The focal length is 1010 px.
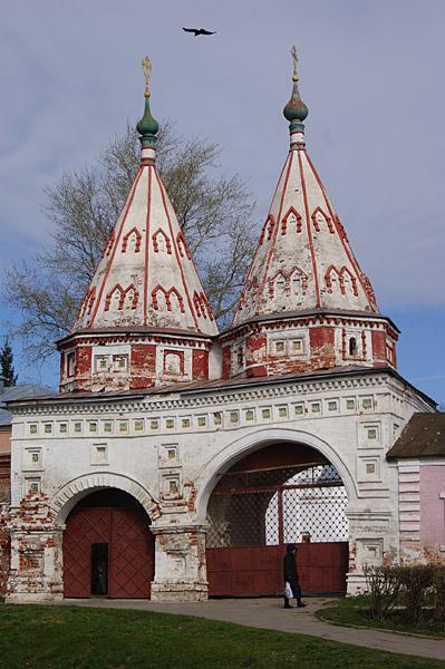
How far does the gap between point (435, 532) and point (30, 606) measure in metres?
6.64

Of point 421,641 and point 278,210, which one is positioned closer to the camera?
point 421,641

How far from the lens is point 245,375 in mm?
20219

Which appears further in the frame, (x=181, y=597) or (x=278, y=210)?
(x=278, y=210)

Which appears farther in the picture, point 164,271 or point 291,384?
point 164,271

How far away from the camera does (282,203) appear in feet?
71.8

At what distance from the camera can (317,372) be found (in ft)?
59.6

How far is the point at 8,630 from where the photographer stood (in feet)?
41.9

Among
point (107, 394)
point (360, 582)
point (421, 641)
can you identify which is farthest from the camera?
point (107, 394)

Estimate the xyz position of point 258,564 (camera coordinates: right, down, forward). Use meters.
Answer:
(0.65, 4.17, 18.36)

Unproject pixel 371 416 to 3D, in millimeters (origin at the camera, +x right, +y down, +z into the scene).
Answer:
(2582, 1416, 17531)

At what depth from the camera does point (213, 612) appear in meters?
15.3

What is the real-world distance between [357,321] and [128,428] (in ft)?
16.3

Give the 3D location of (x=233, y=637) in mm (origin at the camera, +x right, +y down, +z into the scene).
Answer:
(126, 3430, 11492)

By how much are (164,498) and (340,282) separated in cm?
566

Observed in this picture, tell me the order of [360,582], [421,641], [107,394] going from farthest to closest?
1. [107,394]
2. [360,582]
3. [421,641]

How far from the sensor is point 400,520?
16984mm

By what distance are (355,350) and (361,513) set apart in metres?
3.97

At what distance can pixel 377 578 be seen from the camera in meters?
12.9

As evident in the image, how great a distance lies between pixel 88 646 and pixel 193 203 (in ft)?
64.2

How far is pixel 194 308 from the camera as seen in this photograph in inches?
866

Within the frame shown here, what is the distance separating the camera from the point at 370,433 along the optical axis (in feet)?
57.4

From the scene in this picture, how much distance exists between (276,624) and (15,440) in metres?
8.86
